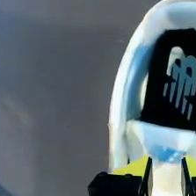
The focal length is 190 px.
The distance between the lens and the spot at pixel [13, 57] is 10.3 in.
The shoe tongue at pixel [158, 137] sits 4.1 in from the camera.
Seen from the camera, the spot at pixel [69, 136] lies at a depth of 9.4 in.
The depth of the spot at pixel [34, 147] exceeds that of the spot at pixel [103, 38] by 2.6 in.
